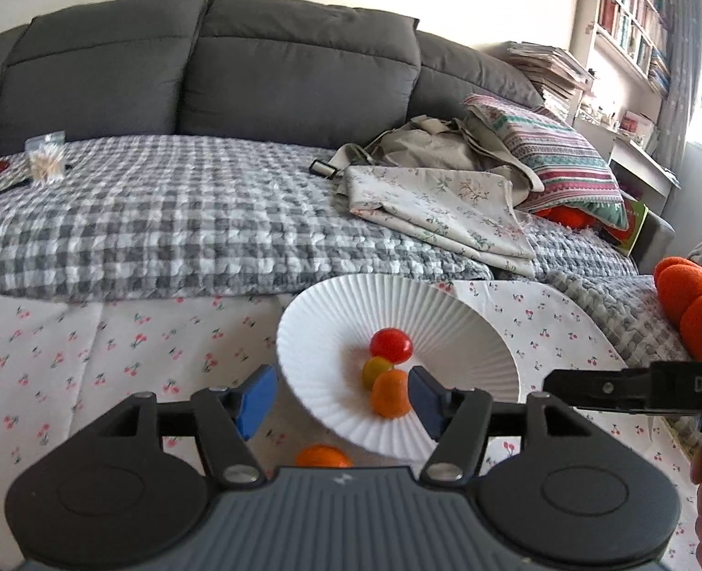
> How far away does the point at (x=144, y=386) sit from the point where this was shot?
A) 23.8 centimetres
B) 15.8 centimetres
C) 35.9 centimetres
A
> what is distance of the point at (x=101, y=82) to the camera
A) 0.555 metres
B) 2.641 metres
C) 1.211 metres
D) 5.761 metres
A
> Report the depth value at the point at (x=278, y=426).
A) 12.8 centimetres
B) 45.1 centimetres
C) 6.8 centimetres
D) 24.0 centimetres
D
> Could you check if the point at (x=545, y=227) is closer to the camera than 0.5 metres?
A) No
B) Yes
A
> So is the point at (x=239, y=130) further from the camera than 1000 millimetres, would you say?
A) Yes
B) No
B
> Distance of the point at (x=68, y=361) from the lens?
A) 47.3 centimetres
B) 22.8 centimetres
B
